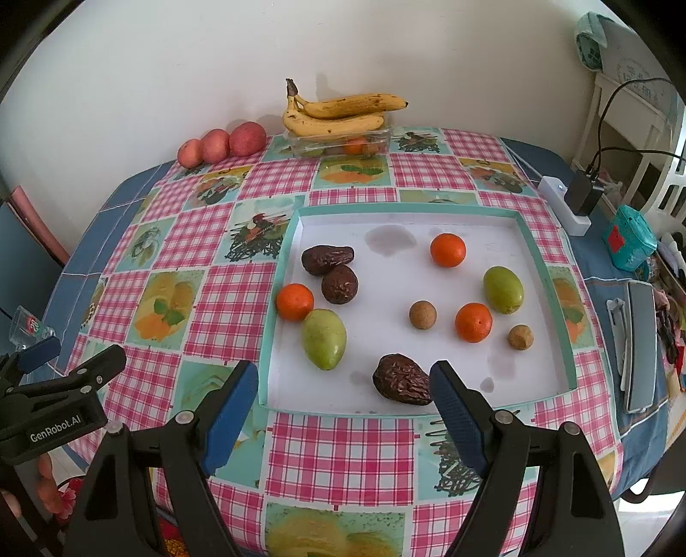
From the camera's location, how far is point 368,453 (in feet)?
0.611

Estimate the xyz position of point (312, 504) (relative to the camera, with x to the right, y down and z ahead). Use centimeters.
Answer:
(-2.4, 17.0, 16.3)

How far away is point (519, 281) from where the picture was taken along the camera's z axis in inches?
8.35

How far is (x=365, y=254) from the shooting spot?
11.42 inches

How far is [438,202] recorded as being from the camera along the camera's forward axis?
1.051 ft

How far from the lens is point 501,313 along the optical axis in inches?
9.24

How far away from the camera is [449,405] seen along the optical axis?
0.282 ft

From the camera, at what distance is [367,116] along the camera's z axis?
362 mm

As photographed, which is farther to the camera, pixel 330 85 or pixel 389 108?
pixel 330 85

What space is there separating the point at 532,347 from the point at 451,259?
127 mm

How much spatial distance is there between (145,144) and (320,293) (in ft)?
2.315

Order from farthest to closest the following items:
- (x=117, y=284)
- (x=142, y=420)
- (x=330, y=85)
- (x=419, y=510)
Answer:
(x=330, y=85) → (x=117, y=284) → (x=142, y=420) → (x=419, y=510)

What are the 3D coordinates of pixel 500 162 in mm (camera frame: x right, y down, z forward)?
(296, -246, 380)

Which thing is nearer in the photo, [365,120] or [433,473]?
[433,473]

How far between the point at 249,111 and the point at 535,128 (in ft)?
2.148

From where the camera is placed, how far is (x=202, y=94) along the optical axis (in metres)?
0.407

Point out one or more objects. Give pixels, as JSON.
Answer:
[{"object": "phone", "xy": [641, 342]}, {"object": "teal box", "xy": [628, 244]}, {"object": "black charger", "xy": [570, 201]}]

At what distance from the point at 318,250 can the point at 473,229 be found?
0.645ft
